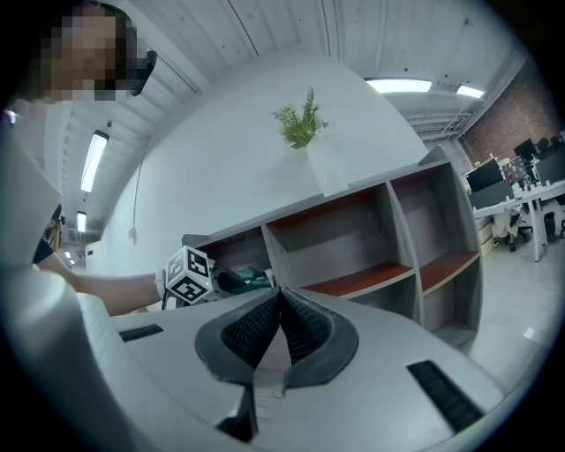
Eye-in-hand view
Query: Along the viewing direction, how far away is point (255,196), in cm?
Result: 48.8 centimeters
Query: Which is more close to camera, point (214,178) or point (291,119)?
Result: Point (291,119)
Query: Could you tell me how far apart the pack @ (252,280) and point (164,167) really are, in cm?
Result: 105.6 centimeters
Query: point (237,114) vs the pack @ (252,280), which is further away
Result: Point (237,114)
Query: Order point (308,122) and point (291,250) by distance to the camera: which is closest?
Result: Point (308,122)
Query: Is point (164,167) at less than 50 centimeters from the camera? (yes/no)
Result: No
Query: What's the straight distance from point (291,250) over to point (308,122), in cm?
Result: 38.5 centimeters
